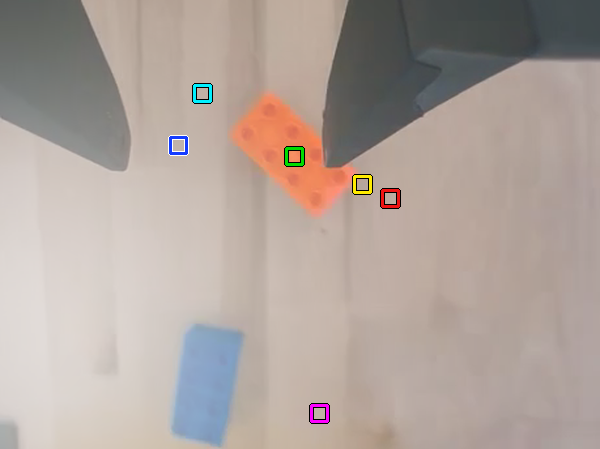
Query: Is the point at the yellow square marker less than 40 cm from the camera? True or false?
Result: True
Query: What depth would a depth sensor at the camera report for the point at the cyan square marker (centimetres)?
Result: 23.1
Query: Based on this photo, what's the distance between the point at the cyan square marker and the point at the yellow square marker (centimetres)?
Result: 10.2
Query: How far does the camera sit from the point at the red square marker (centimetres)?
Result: 23.4
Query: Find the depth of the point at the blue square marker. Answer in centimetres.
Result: 23.5
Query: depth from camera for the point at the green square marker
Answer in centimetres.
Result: 21.5
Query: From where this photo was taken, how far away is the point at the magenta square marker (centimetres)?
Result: 25.0
